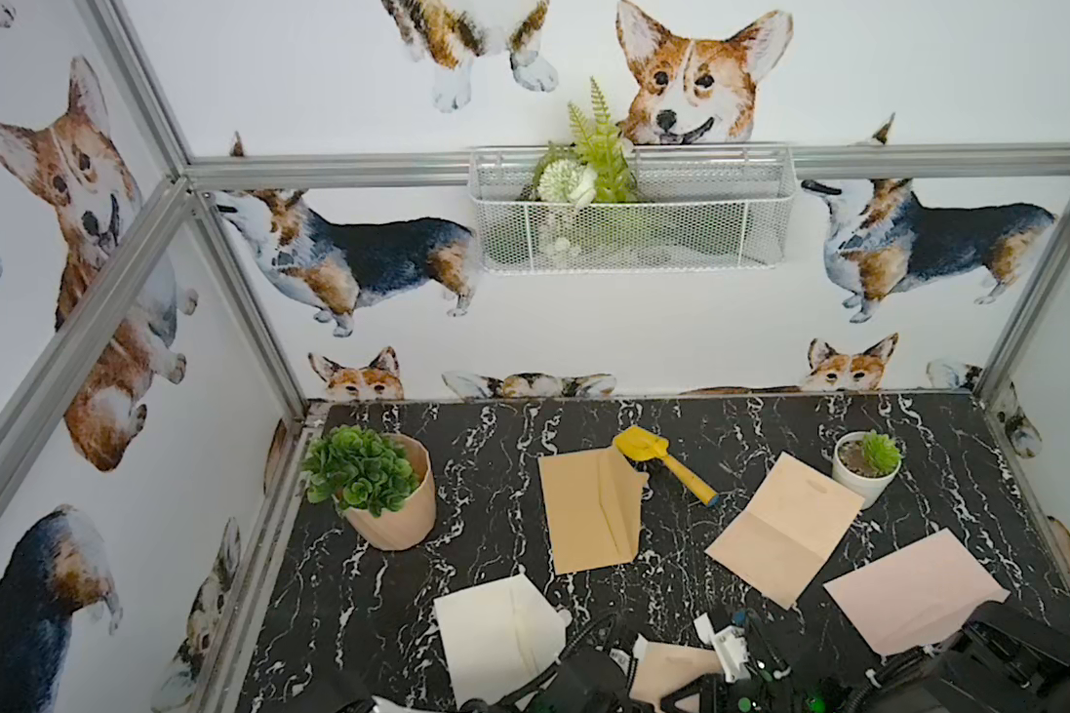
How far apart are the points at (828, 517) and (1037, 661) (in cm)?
52.2
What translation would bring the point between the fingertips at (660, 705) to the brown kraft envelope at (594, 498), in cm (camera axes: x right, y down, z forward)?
-8.8, -24.5, 20.5
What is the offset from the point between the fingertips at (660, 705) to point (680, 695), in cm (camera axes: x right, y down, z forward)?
2.2, -1.9, -2.3
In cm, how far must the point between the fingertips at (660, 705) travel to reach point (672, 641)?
9.0
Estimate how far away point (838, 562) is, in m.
1.038
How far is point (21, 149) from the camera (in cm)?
69.4
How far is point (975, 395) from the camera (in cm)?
127.0
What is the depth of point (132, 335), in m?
0.843
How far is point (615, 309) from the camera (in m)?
1.143
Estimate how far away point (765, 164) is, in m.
0.927
